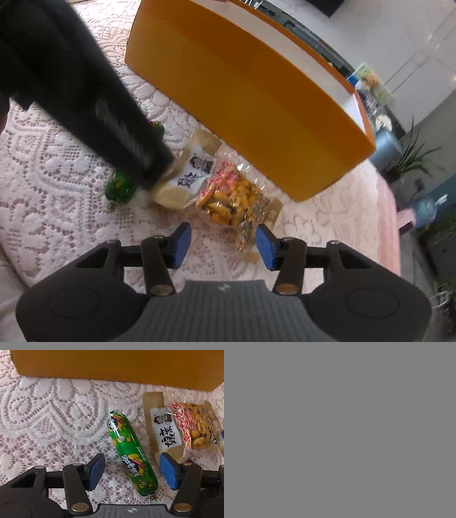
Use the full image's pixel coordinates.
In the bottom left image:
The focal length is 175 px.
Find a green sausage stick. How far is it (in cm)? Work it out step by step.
Location: (133, 454)
Endpoints: (120, 457), (141, 447)
Size in pixels = √((141 − 120)² + (457 − 447)²) = 23 px
Actual size ≈ 2.2 cm
Distance from the camera = focal length × actual size ÷ size in pixels = 175 × 2.2 ÷ 23 = 16.7 cm
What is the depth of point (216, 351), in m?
0.183
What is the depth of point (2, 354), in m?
0.184
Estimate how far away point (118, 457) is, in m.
0.172
